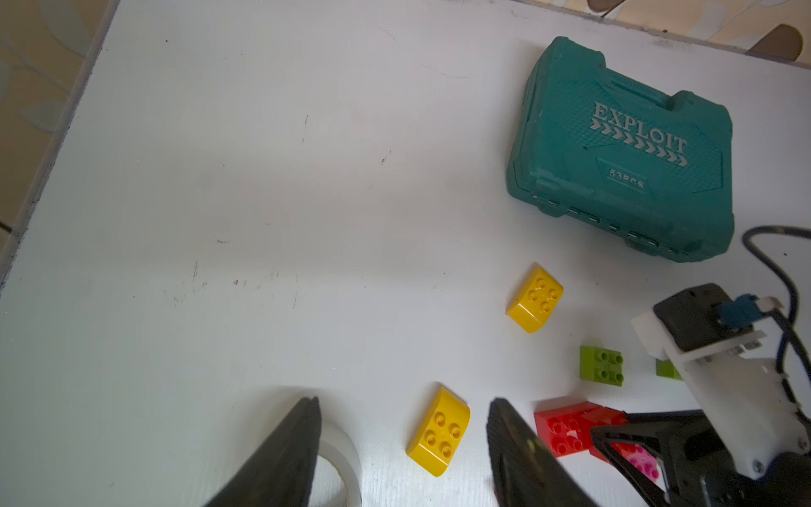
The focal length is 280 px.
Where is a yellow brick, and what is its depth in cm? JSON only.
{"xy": [432, 449], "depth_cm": 24.3}
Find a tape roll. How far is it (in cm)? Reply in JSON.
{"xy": [336, 448], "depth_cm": 21.2}
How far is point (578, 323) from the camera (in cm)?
30.8
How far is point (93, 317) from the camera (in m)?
0.245
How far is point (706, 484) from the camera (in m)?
0.162
